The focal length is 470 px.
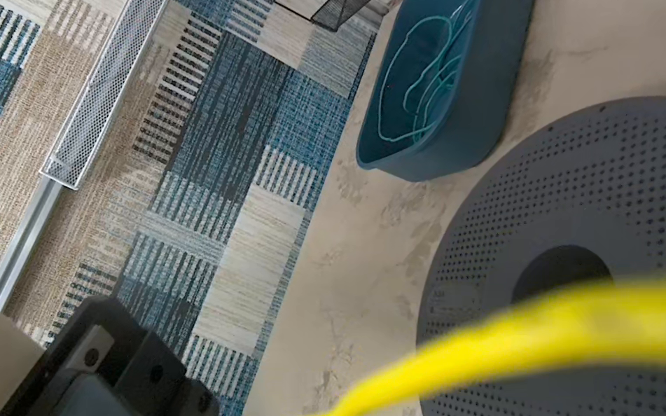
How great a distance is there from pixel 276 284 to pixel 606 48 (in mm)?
594

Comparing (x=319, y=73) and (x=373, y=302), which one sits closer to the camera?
(x=373, y=302)

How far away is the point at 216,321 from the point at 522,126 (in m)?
0.564

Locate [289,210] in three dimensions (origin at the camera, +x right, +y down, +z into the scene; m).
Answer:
(-0.082, 0.003, 0.836)

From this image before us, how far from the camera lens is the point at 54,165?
0.633m

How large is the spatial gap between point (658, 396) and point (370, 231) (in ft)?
1.303

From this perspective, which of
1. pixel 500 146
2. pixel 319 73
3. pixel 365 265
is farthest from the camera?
pixel 319 73

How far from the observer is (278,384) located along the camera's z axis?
64.5 cm

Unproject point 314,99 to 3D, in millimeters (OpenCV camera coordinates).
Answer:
(-39, -186, 858)

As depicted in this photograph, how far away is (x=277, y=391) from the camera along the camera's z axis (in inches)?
24.99

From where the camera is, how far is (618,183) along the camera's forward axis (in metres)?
0.236

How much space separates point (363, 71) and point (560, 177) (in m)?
0.677

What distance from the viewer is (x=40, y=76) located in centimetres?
67.3

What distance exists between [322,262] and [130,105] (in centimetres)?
39.1

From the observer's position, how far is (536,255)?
26.3 cm

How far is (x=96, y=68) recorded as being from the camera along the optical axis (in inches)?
26.18

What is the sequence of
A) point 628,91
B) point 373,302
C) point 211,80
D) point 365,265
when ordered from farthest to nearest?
point 211,80 > point 365,265 > point 373,302 > point 628,91

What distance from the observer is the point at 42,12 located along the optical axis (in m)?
0.674

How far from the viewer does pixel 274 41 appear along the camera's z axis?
829mm

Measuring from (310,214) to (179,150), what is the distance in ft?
0.830

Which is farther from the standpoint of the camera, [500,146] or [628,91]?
[500,146]

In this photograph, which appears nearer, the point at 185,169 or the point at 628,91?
the point at 628,91

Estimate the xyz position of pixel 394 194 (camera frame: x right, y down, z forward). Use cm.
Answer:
(6.7, -1.6, 56.1)
